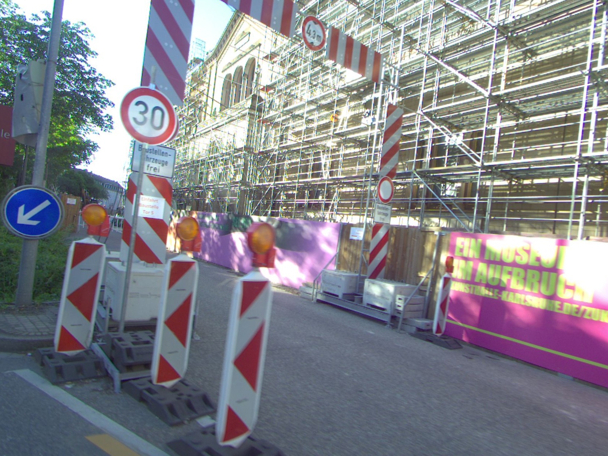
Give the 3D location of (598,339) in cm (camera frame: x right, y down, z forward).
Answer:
(424, 154, 526)

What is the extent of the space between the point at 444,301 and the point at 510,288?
1106 mm

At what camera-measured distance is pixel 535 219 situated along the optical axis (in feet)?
39.5

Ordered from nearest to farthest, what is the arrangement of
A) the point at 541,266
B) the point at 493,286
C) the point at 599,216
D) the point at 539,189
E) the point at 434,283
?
the point at 541,266 < the point at 493,286 < the point at 434,283 < the point at 599,216 < the point at 539,189

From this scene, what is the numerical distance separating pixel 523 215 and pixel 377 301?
762 centimetres

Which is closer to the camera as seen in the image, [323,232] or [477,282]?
[477,282]

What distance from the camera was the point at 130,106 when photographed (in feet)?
13.1

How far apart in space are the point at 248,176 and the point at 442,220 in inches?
528

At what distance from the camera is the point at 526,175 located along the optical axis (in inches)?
456

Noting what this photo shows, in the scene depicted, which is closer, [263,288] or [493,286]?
[493,286]

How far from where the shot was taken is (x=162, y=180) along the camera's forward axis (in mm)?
5419

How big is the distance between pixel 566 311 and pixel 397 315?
2802 mm

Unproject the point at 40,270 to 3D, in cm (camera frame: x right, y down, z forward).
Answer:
(-442, 69, 640)

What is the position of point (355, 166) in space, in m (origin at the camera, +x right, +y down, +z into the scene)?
(2.70, -3.10, 19.75)

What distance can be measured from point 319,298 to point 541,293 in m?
4.69

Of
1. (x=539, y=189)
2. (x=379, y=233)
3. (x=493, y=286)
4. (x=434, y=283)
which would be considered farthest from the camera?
(x=539, y=189)

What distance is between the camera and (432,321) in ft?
23.1

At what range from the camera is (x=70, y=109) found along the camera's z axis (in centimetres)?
1862

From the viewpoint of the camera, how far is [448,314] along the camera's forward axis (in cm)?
716

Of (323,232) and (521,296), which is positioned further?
(323,232)

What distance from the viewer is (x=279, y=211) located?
21946mm

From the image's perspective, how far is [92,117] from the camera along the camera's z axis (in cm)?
1835

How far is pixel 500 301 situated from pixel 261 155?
19.1 m
